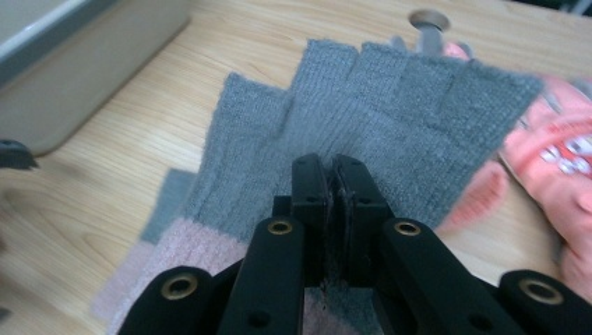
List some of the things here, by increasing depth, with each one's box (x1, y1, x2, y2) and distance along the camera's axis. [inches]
pink plush toy: [501, 77, 592, 302], 9.0 in
gray metal bolt: [409, 10, 451, 56], 14.7 in

